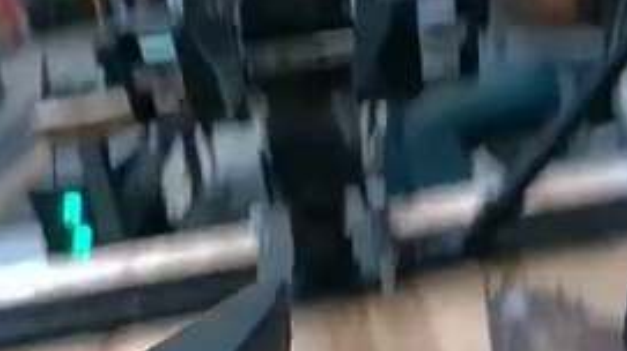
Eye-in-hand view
**How far apart are pixel (609, 329) and pixel (299, 218) in real space, point to point? (in inches)**
11.0 inches

**depth from camera for pixel (112, 102)
(in inches)**
67.2 inches

**Does pixel (299, 218) appear deeper in the image than pixel (574, 310)?**
yes

**How much distance separates the camera from pixel (373, 88)? (in inches)**
14.9 inches

**Could you estimate how far pixel (618, 68) is from the camera? (in inches)**
24.7 inches

**how far apart pixel (112, 102) and pixel (618, 68)
(in inches)**
50.7 inches

